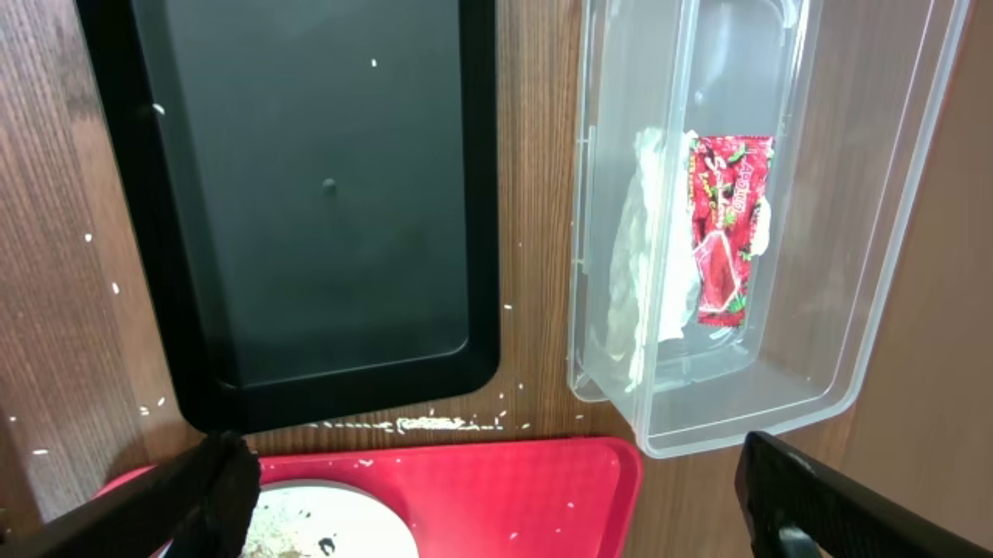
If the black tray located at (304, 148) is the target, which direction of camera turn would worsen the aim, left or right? right
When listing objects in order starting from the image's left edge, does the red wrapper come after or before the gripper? after
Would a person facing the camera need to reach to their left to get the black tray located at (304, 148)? no
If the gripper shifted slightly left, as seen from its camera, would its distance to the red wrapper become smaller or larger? larger
